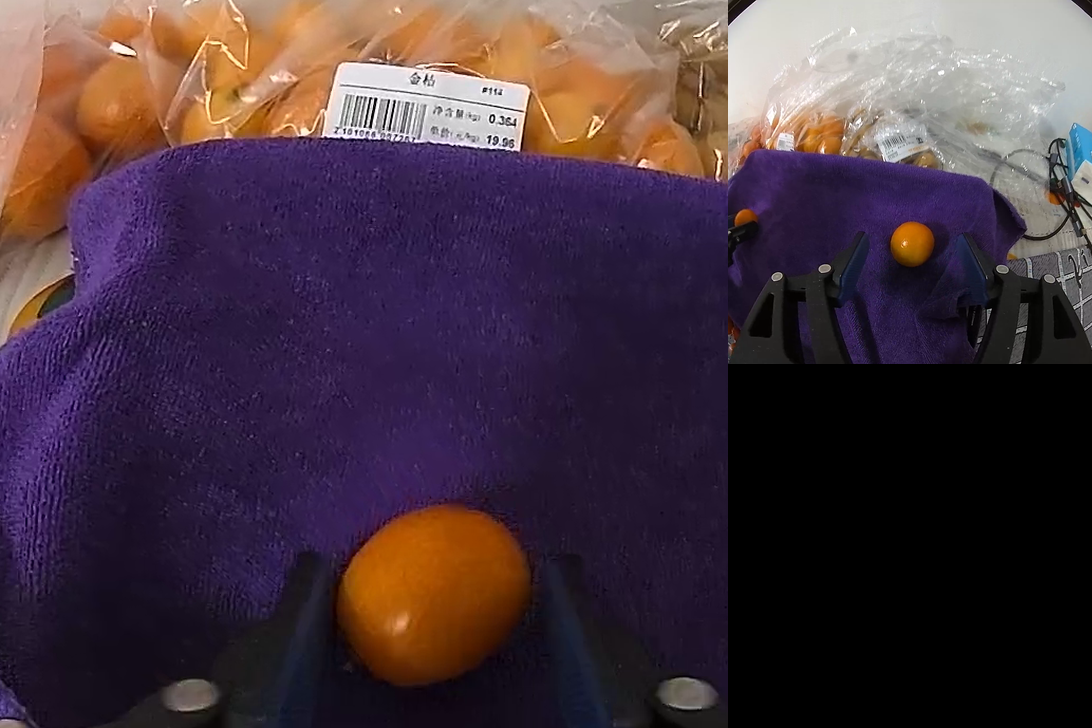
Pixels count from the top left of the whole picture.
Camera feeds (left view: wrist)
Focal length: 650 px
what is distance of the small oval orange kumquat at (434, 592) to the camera 0.098 meters
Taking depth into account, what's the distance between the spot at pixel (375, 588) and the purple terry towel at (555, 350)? 0.080 meters
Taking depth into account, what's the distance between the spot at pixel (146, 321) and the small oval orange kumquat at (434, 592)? 0.081 meters
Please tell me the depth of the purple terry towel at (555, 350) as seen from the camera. 0.154 meters
